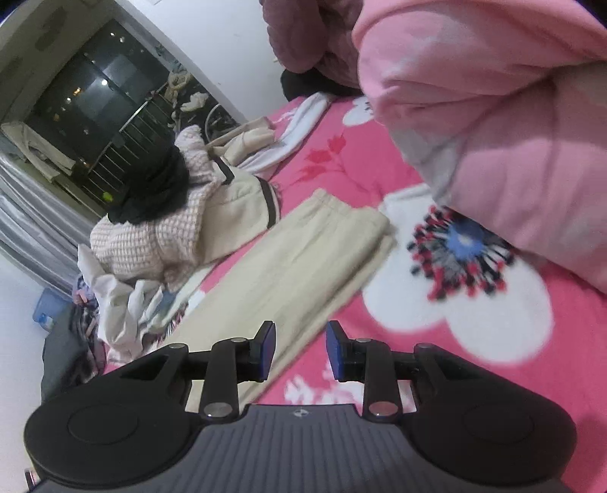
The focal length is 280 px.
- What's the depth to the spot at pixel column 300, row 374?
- 25.3 centimeters
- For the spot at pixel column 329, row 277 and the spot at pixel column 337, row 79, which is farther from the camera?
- The spot at pixel column 337, row 79
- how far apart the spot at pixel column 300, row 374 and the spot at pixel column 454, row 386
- 21.0 centimeters
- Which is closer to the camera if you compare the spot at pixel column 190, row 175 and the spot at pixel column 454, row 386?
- The spot at pixel column 454, row 386
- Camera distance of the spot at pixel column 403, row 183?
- 32.3 centimeters
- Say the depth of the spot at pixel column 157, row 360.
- 7.6 centimeters
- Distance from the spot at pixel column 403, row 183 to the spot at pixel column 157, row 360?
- 32.4 centimeters
